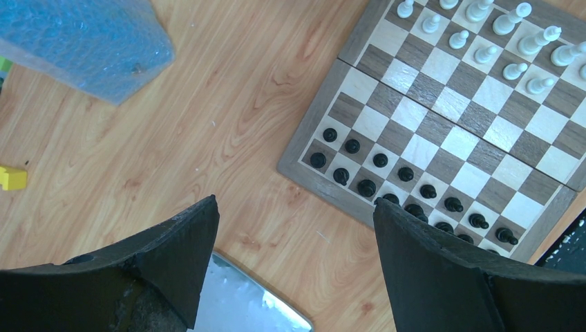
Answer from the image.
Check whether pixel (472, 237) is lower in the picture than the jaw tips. yes
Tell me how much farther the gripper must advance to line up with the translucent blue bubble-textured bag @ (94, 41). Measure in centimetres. 19.1 centimetres
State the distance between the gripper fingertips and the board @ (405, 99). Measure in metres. 0.227 metres
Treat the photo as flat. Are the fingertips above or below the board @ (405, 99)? below
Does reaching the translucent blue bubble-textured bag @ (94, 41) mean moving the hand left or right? left
